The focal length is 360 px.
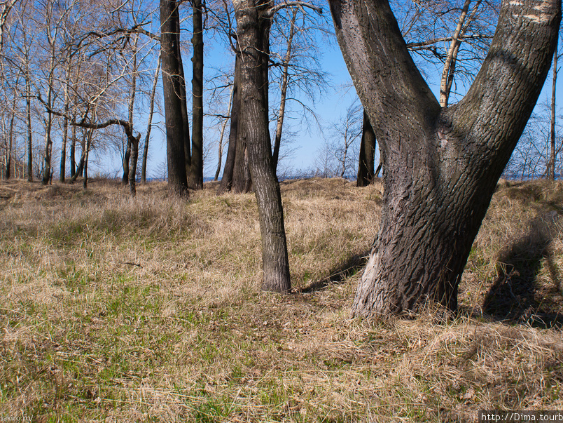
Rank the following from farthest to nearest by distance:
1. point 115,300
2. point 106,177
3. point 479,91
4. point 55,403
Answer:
point 106,177 → point 115,300 → point 479,91 → point 55,403

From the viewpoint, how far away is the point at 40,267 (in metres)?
4.61

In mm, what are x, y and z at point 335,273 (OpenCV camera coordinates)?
(746, 869, 4970)

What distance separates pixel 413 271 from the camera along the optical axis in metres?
3.22

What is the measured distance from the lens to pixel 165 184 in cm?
1593

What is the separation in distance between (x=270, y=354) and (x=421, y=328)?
131 cm

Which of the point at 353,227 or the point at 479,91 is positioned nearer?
the point at 479,91

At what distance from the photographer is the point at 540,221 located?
217 inches

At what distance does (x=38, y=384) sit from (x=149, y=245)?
3.56 metres

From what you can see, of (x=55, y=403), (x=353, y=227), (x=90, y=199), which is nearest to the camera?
(x=55, y=403)

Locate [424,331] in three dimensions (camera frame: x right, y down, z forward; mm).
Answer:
(1213, 1020, 3039)

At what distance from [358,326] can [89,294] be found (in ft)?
9.76

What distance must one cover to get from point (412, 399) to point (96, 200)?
9878 millimetres

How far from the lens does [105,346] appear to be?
3147 mm

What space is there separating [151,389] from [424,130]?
2.98 meters

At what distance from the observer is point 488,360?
254 cm

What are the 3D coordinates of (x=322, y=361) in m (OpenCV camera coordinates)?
(0.33, 1.22, 2.91)

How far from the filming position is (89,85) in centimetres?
732

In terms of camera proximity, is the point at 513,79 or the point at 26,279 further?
the point at 26,279

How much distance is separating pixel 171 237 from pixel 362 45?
467 cm

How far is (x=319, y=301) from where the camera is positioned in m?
4.17

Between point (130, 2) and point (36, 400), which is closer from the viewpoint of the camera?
point (36, 400)

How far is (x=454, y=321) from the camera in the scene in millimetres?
3057
